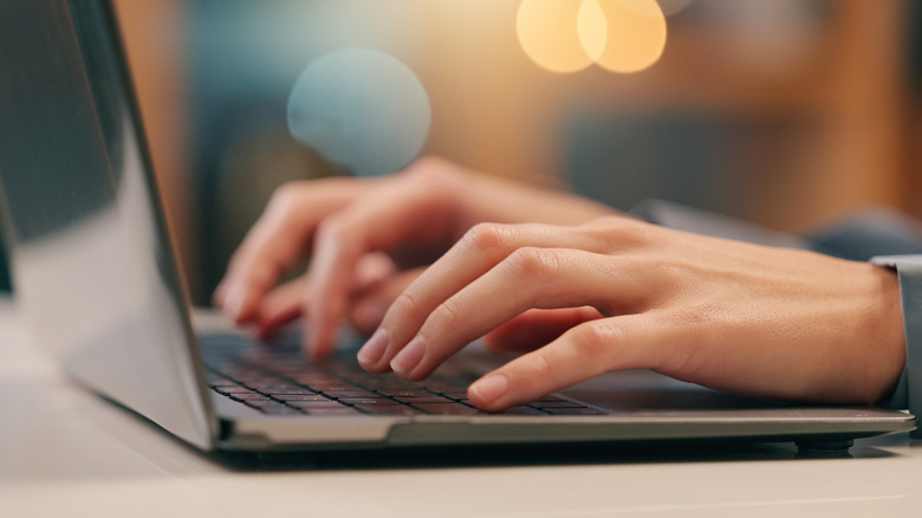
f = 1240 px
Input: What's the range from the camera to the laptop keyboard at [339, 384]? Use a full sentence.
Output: The camera's distance to the laptop keyboard at [339, 384] comes out to 0.366 metres.
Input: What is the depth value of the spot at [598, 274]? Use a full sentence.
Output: The spot at [598, 274] appears at a camera distance of 0.340 metres.
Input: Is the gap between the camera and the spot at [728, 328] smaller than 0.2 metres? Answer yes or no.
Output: No
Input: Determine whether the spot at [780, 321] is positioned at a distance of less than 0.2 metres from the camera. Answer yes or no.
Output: No
